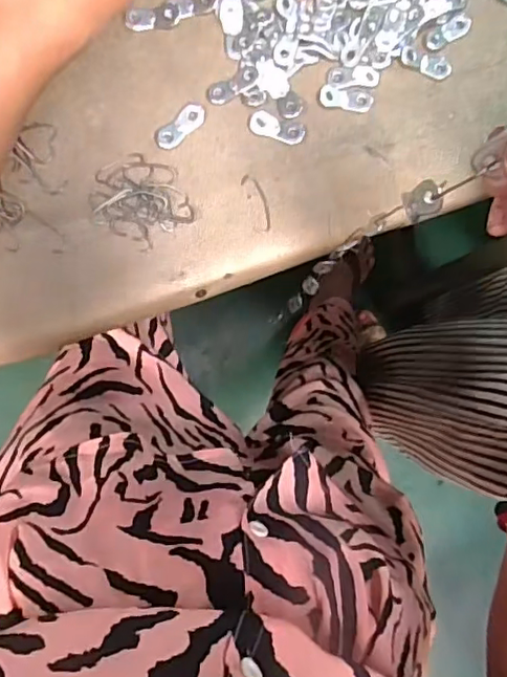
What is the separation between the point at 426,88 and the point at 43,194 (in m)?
0.277

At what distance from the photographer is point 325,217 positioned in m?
0.410

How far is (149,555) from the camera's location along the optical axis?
0.342m

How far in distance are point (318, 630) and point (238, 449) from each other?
22.0cm

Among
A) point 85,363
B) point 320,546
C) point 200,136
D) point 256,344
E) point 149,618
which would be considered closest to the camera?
point 149,618

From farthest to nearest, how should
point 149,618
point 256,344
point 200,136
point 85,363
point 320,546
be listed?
point 256,344 → point 85,363 → point 200,136 → point 320,546 → point 149,618

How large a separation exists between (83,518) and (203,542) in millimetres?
84

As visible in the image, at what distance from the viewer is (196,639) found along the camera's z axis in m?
0.269

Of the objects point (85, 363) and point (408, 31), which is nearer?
point (408, 31)

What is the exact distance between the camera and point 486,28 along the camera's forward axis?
44.1 centimetres

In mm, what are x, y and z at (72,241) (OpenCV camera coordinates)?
(-118, -63, 389)

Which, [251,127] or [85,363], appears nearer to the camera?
[251,127]

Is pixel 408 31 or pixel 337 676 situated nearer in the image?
pixel 337 676

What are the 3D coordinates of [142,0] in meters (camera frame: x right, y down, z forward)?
(-0.074, -0.227, 0.404)

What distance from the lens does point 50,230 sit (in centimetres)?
38.9

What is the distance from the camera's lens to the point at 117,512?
36.7 centimetres

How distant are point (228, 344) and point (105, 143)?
80.4 cm

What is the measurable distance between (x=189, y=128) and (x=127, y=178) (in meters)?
0.055

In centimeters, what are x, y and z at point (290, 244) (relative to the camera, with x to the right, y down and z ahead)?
(2.5, -6.4, 40.8)

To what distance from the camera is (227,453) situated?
1.550 ft

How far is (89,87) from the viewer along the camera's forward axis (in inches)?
15.57

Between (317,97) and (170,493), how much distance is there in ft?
0.954

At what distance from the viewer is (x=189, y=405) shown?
575 mm
